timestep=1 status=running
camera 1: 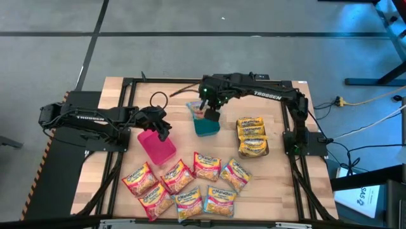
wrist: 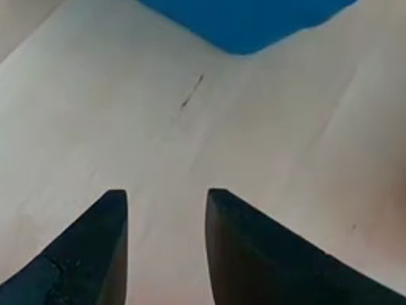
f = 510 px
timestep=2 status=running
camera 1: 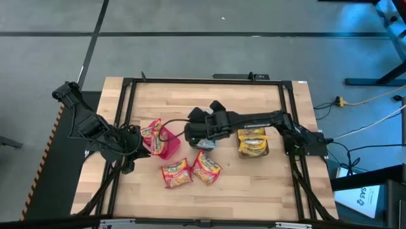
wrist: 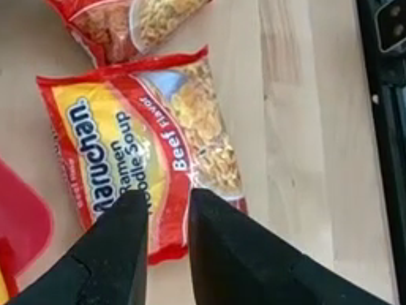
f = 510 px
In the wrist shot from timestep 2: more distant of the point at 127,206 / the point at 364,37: The point at 364,37
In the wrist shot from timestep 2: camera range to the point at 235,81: 40.6 centimetres
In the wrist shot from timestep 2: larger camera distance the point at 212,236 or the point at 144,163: The point at 144,163
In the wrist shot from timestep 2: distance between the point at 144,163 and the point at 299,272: 24.6 centimetres
